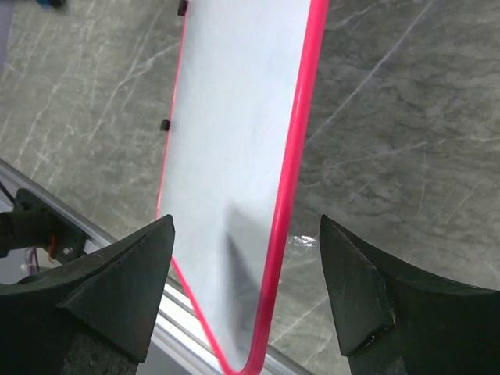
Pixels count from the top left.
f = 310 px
[request] What is the projected distance from the fingertips to the board at [248, 58] along the approach direction (cm)? No need to be exact. Number only.
[reply] 8
